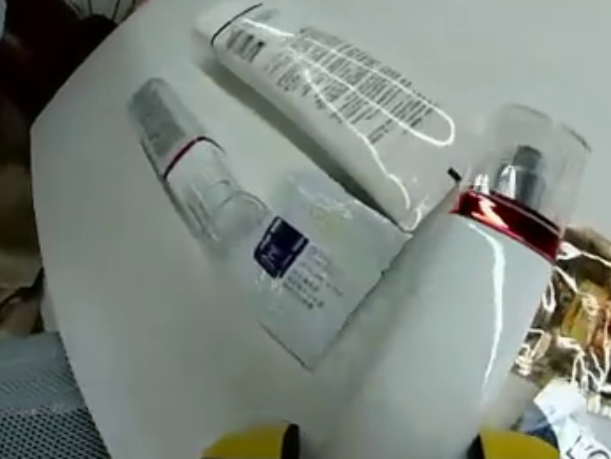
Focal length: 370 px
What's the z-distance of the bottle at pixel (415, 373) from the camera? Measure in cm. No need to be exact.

9

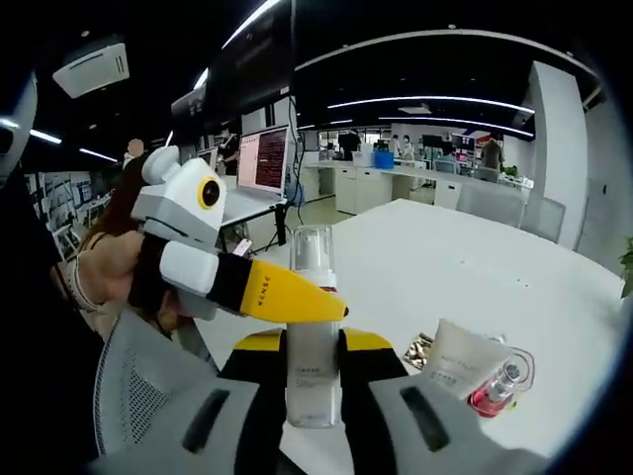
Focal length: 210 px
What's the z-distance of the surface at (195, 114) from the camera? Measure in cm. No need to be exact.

111

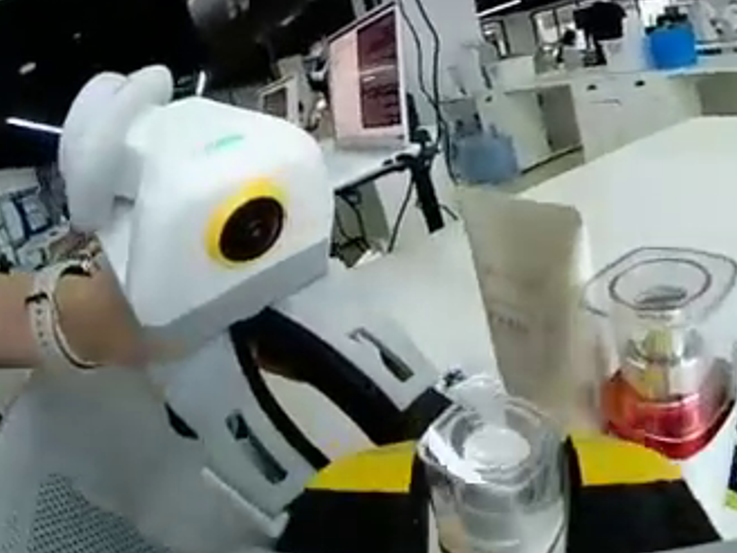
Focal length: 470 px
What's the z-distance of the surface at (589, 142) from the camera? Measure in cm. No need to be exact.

288

